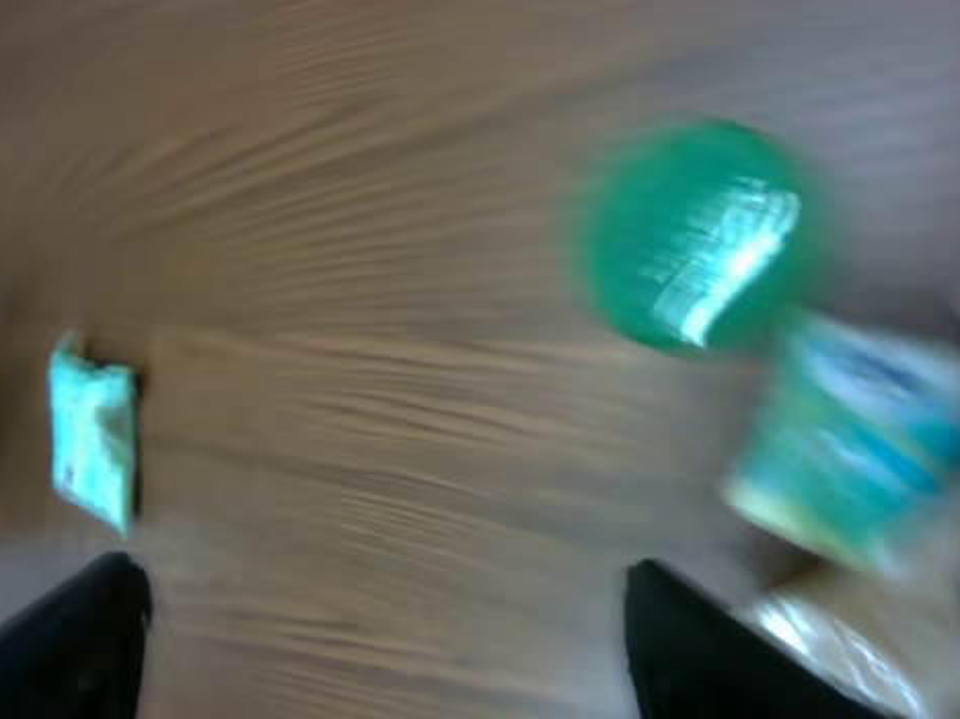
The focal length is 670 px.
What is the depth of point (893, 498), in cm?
21.0
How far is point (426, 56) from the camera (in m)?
0.312
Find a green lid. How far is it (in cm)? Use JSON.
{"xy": [706, 218], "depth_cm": 17.8}
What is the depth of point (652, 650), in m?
0.082
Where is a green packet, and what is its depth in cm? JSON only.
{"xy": [880, 420], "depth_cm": 20.9}
